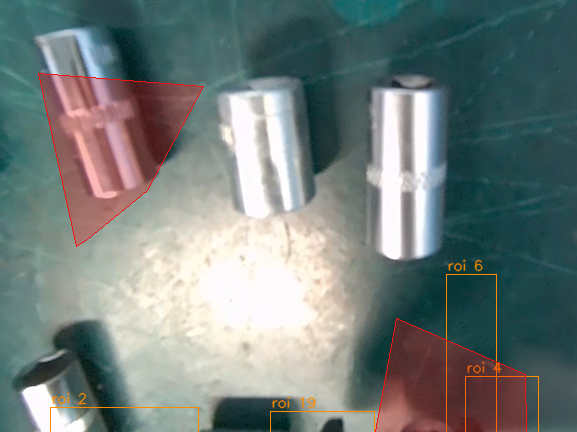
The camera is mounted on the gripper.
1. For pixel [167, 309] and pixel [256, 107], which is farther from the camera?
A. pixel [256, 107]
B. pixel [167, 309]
B. pixel [167, 309]
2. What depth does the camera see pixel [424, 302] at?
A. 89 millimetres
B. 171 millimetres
A. 89 millimetres
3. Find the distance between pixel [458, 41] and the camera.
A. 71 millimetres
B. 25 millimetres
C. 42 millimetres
A. 71 millimetres
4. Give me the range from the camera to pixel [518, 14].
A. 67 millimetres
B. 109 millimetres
A. 67 millimetres
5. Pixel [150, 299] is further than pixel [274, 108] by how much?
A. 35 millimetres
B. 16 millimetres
A. 35 millimetres
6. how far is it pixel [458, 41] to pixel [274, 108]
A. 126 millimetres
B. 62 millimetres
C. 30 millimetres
C. 30 millimetres
